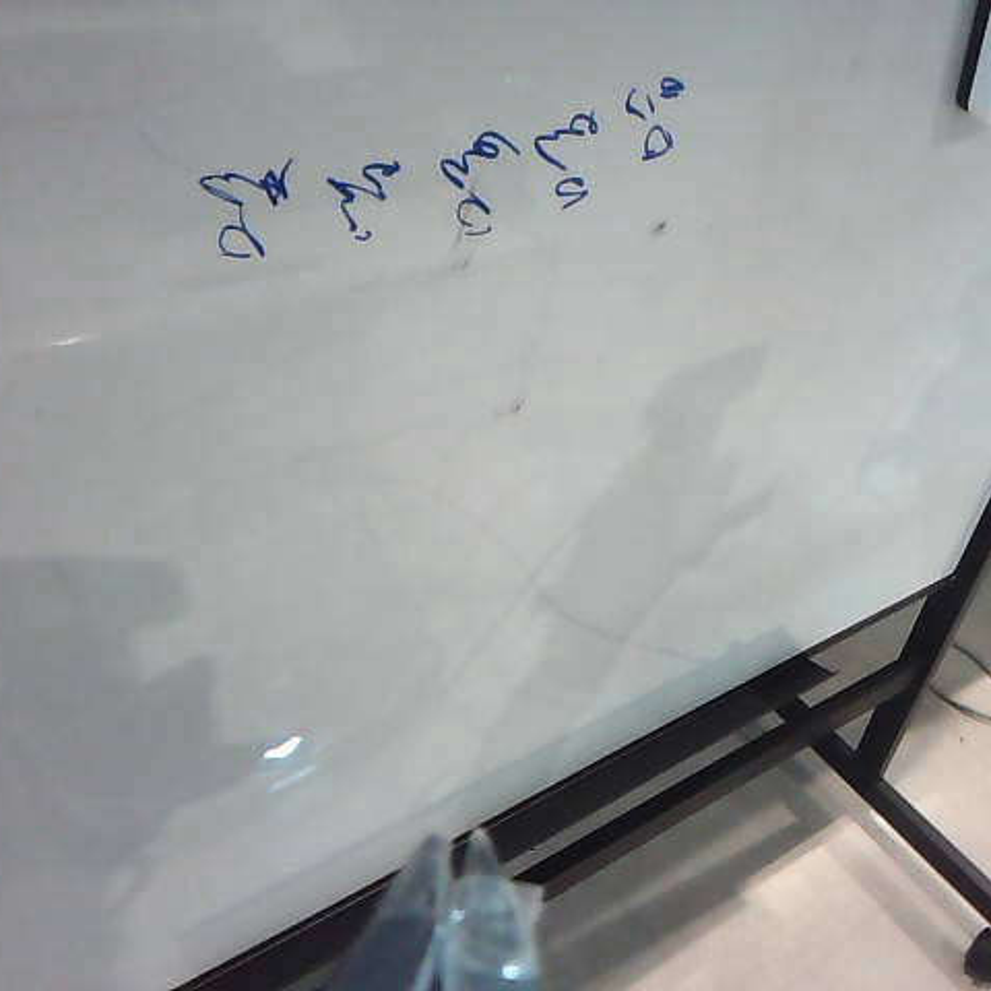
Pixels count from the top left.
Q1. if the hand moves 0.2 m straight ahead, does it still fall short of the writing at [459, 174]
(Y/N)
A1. Y

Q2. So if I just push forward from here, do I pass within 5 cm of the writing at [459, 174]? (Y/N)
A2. Y

